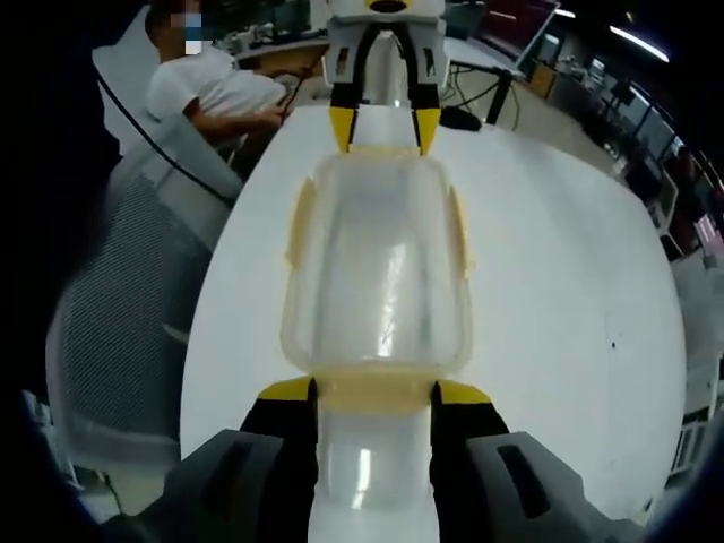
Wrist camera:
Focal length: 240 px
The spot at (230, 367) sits 20.4 cm from the camera.
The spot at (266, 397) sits 8.0 cm from the camera.
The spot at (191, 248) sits 25.9 cm from the camera.
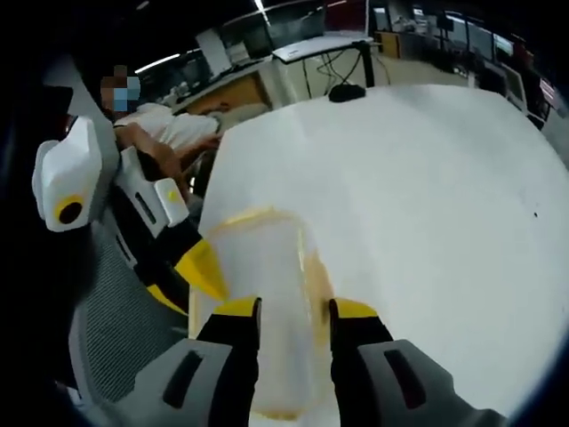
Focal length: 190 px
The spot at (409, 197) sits 20.6 cm from the camera.
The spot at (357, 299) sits 16.6 cm from the camera.
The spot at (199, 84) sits 161.4 cm from the camera.
